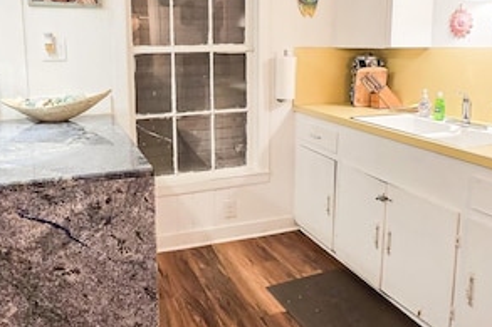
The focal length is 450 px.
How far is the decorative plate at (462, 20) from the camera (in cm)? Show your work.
Edges: (461, 5), (461, 39)
Real size ≈ 19.3 cm
Apparent size = 39 - 5 = 34 px
Distance = focal length * real size / apparent size = 450 * 19.3 / 34 = 255.4 cm
